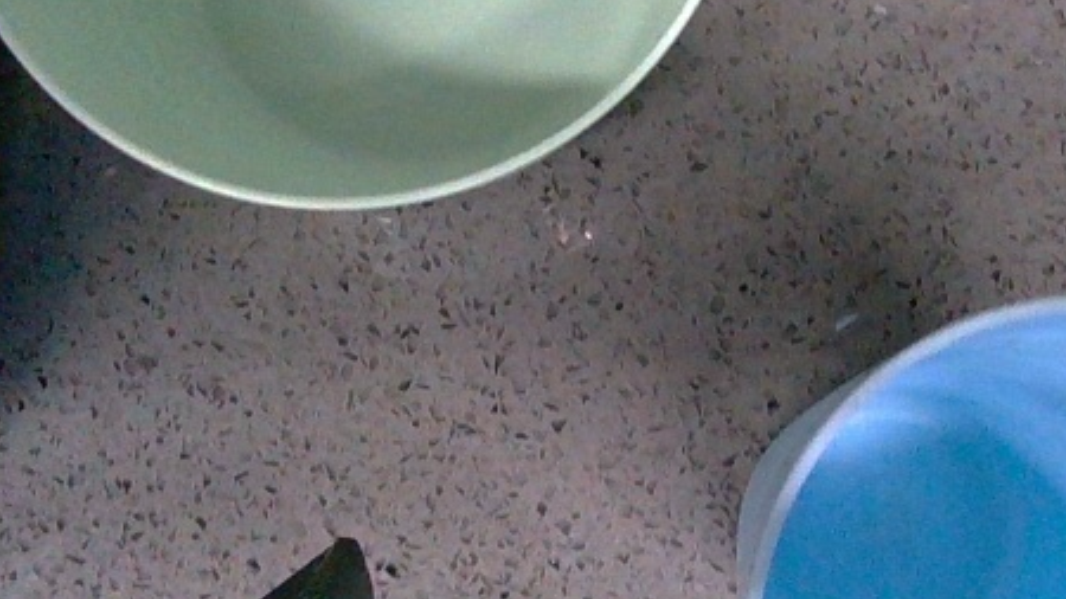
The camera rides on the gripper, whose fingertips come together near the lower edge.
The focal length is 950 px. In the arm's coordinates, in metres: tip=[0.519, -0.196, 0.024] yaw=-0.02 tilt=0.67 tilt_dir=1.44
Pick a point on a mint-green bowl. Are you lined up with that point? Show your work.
Mint-green bowl: pixel (306, 1)
Going straight down, the gripper lands at: (734, 577)
Error right in the image ≈ -0.070 m
Error up in the image ≈ 0.101 m
Image right, in the arm's axes = (cos(yaw), sin(yaw)) = (cos(-0.02), sin(-0.02)) = (1.000, -0.020)
Image up, in the arm's axes = (-sin(yaw), cos(yaw)) = (0.020, 1.000)
Move = error right · image right + error up · image up = -0.070 · (1.000, -0.020) + 0.101 · (0.020, 1.000) = (-0.068, 0.102) m
Goal = tip + move = (0.519, -0.196) + (-0.068, 0.102) = (0.451, -0.094) m
Distance to move = √((-0.068)² + 0.102²) = 0.123 m
Lined up (within 0.02 m)? 0.123 ≥ 0.02, so no
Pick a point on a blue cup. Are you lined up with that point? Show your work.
Blue cup: pixel (948, 491)
Going straight down, the gripper lands at: (734, 577)
Error right in the image ≈ 0.056 m
Error up in the image ≈ 0.012 m
Image right, in the arm's axes = (cos(yaw), sin(yaw)) = (cos(-0.02), sin(-0.02)) = (1.000, -0.020)
Image up, in the arm's axes = (-sin(yaw), cos(yaw)) = (0.020, 1.000)
Move = error right · image right + error up · image up = 0.056 · (1.000, -0.020) + 0.012 · (0.020, 1.000) = (0.056, 0.011) m
Goal = tip + move = (0.519, -0.196) + (0.056, 0.011) = (0.575, -0.185) m
Distance to move = √(0.056² + 0.011²) = 0.057 m
Lined up (within 0.02 m)? 0.057 ≥ 0.02, so no
